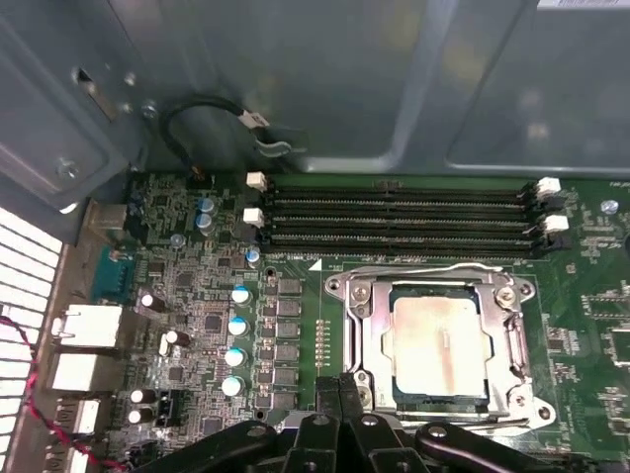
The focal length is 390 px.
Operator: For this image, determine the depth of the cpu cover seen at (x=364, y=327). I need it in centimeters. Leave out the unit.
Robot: 18.1
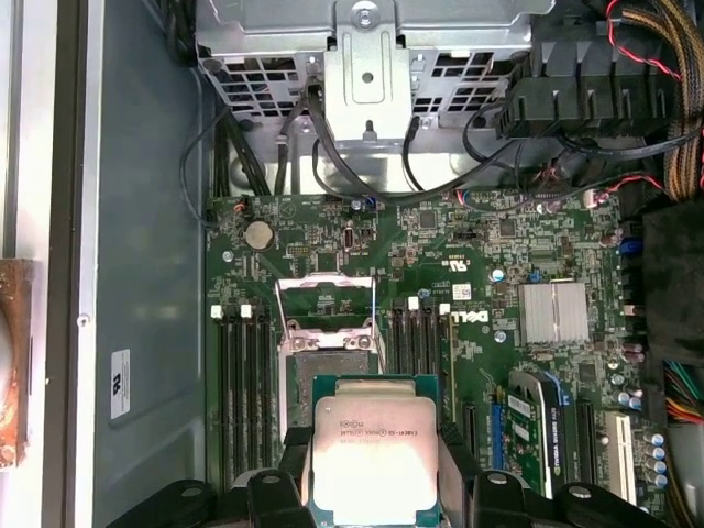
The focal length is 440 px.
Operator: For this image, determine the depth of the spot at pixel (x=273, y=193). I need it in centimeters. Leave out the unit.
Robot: 33.8
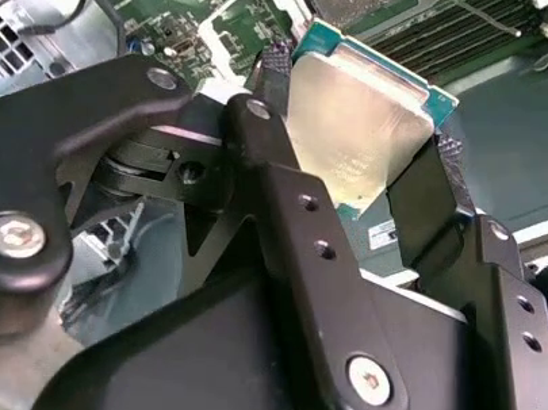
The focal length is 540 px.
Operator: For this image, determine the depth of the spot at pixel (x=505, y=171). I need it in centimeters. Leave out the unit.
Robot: 25.8
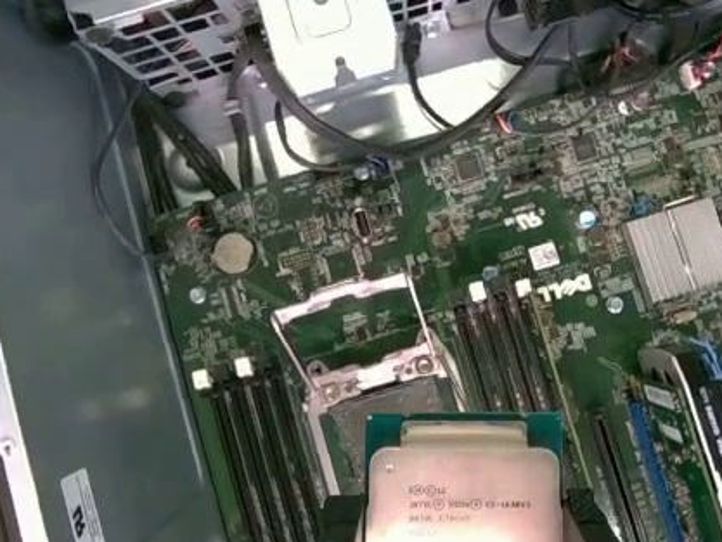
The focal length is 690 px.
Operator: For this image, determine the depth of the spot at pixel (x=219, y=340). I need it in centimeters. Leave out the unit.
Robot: 34.6
